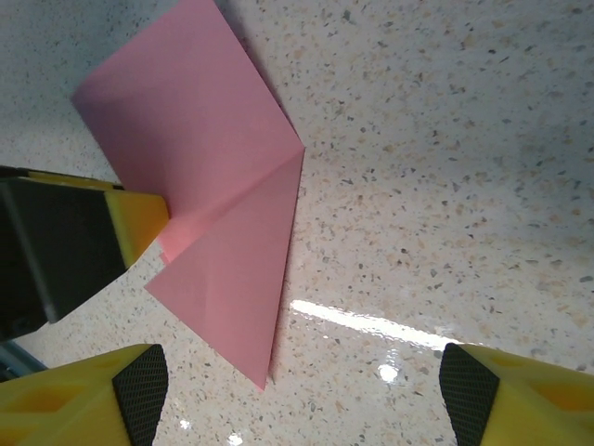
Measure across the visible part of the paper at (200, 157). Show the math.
Real span ≈ 18.7 cm
Opposite edges: (149, 27), (272, 338)
Span in pixels = √((272 - 149)² + (338 - 27)²) = 334 px
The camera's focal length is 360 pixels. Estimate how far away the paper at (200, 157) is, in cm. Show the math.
Distance = focal length × real span / span in pixels = 360 × 18.7 / 334 = 20.2 cm
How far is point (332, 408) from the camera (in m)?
0.182
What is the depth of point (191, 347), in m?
0.241
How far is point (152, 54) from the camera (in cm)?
20.1
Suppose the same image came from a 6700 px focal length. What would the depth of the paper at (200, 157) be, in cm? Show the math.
Distance = focal length × real span / span in pixels = 6700 × 18.7 / 334 = 375.1 cm
